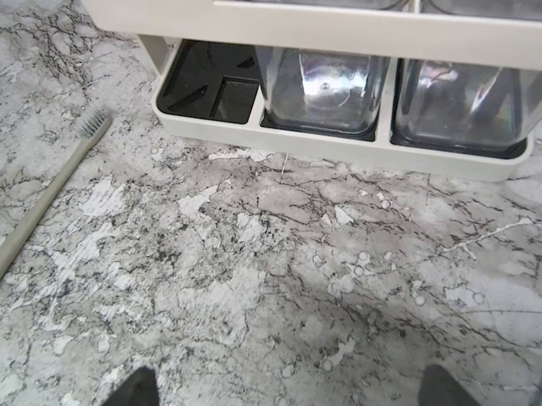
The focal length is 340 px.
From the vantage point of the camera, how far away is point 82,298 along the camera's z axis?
0.660 ft

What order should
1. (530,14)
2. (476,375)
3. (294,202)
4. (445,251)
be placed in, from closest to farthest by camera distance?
(530,14), (476,375), (445,251), (294,202)

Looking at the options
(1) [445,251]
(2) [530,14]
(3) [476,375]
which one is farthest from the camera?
(1) [445,251]

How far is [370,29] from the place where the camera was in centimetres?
12.4

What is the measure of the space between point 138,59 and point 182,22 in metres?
0.151

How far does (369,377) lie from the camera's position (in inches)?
6.36

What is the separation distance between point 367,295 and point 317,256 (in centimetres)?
3.3

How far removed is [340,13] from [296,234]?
111 mm

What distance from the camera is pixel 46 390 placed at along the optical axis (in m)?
0.184

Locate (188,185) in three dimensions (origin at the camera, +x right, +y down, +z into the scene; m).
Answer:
(-0.053, -0.011, 0.220)

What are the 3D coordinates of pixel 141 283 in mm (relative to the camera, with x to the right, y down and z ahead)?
(-73, 43, 199)

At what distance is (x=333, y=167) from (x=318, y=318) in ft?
0.278

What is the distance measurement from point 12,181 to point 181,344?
0.548 feet

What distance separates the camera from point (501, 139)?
0.171 meters

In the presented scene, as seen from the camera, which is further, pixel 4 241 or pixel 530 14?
pixel 4 241

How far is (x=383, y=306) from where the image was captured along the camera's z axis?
173 millimetres

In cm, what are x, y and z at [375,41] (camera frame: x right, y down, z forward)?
(4.1, -5.8, 12.8)

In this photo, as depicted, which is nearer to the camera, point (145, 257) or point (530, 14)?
point (530, 14)

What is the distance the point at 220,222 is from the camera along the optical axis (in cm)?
20.6

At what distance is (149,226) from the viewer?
0.700 ft

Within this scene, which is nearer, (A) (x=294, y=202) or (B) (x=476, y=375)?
(B) (x=476, y=375)

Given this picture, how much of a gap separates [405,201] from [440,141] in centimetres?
3.7

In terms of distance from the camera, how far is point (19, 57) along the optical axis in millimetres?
298
